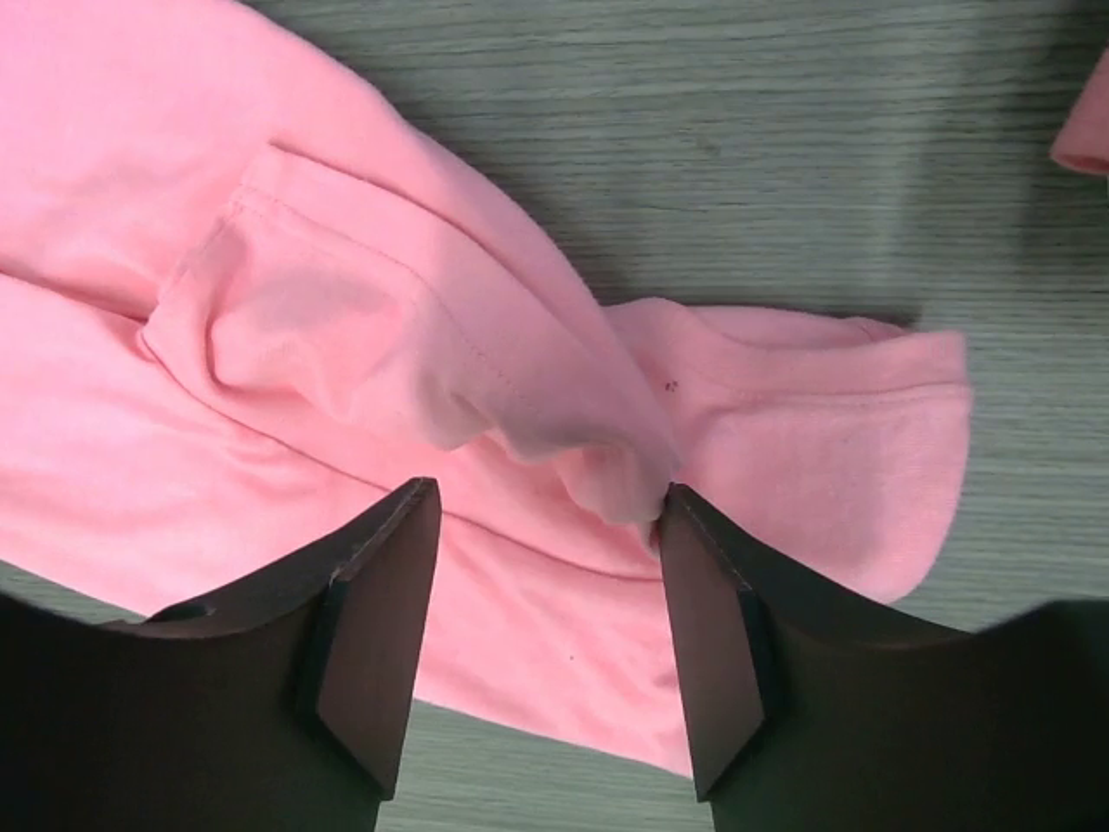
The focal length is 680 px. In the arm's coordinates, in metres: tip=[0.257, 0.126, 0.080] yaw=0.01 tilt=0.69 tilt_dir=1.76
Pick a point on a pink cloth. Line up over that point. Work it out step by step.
Pink cloth: at (274, 312)
Going straight down, the gripper lands at: (561, 464)
Error right in the image ≈ -0.083 m
Error up in the image ≈ 0.038 m
Image right, in the arm's axes = (cos(yaw), sin(yaw)) = (cos(0.01), sin(0.01)) = (1.000, 0.010)
Image up, in the arm's axes = (-sin(yaw), cos(yaw)) = (-0.010, 1.000)
Move = error right × image right + error up × image up = -0.083 × (1.000, 0.010) + 0.038 × (-0.010, 1.000) = (-0.083, 0.037) m
New position = tip + move = (0.257, 0.126) + (-0.083, 0.037) = (0.174, 0.163) m
Distance to move = √((-0.083)² + 0.037²) = 0.091 m
Lined up already (within 0.02 m)? 0.091 ≥ 0.02, so no
